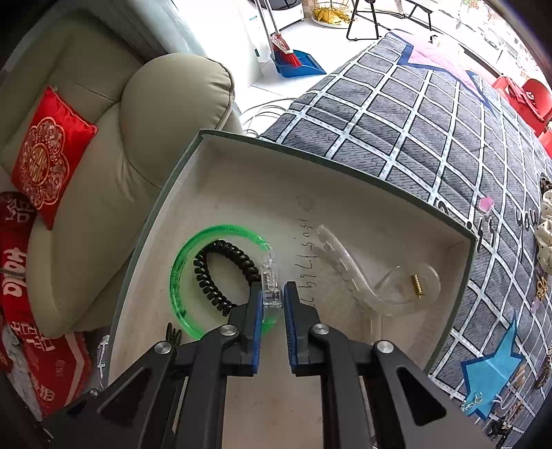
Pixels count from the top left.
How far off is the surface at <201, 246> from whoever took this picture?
15.0 centimetres
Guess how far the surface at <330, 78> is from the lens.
17.3 centimetres
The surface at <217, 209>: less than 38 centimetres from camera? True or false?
True
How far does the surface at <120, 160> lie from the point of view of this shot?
32.5 centimetres
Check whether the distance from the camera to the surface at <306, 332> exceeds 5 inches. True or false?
False
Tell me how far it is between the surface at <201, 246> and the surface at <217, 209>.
3.2 centimetres
